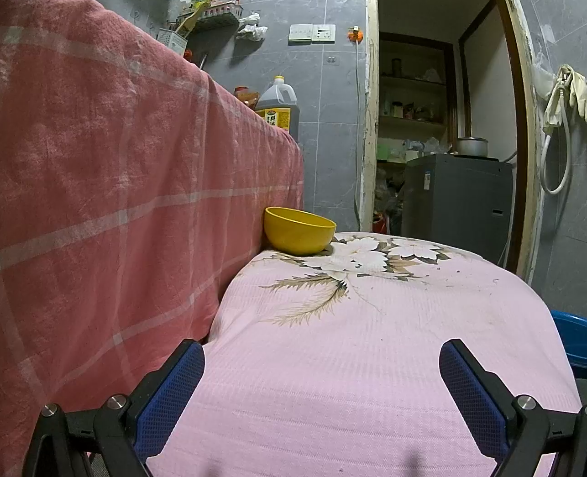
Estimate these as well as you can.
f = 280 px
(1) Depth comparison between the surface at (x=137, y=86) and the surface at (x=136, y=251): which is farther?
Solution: The surface at (x=136, y=251), I'd say.
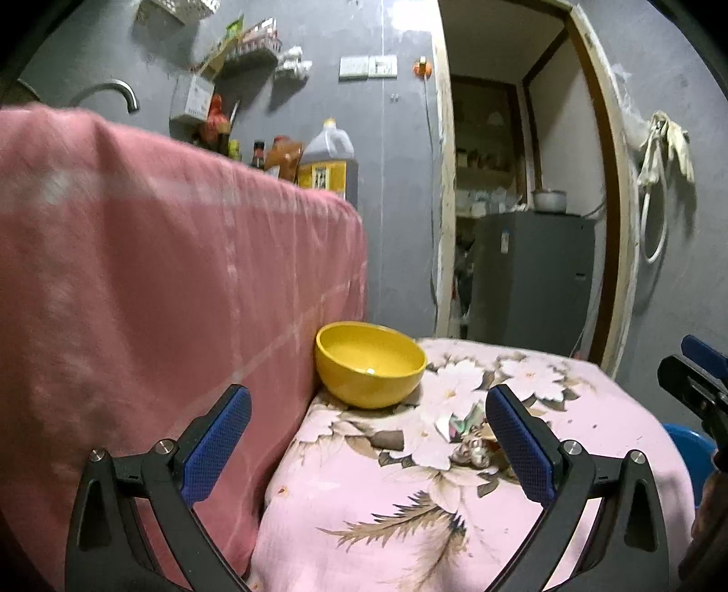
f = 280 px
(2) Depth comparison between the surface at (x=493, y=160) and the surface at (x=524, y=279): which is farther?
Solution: The surface at (x=493, y=160), I'd say.
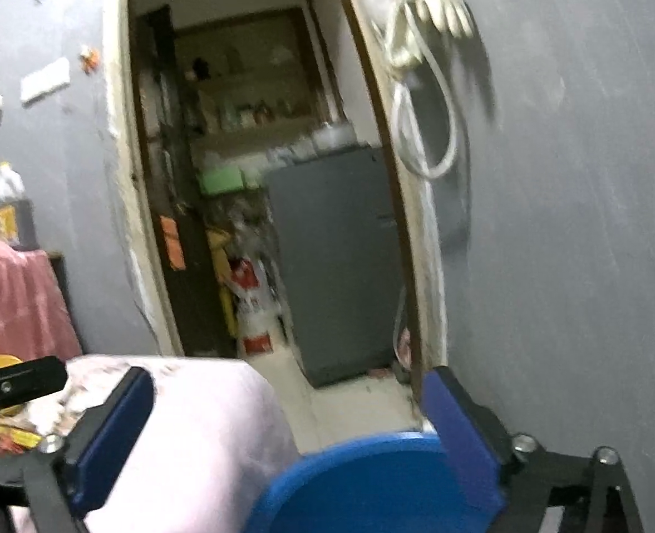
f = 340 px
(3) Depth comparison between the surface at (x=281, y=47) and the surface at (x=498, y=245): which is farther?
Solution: The surface at (x=281, y=47), I'd say.
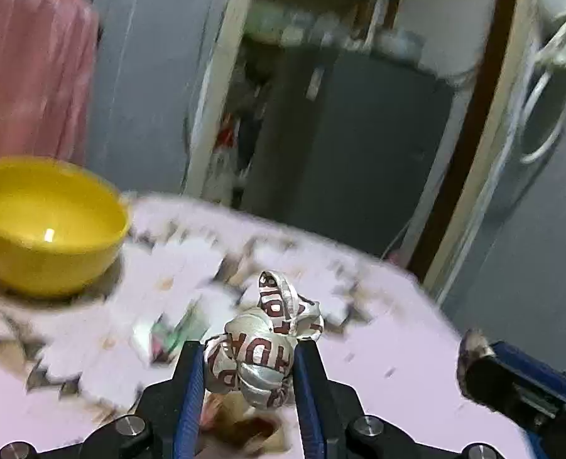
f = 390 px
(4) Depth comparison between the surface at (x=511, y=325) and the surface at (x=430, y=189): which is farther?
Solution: The surface at (x=430, y=189), I'd say.
